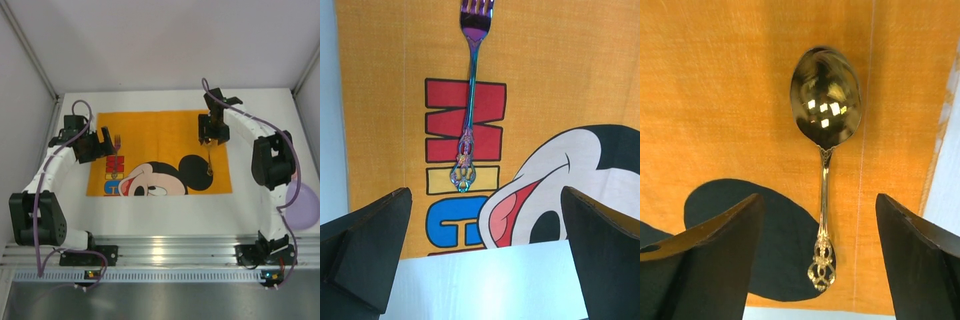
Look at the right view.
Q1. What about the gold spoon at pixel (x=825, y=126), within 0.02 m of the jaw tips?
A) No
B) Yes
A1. A

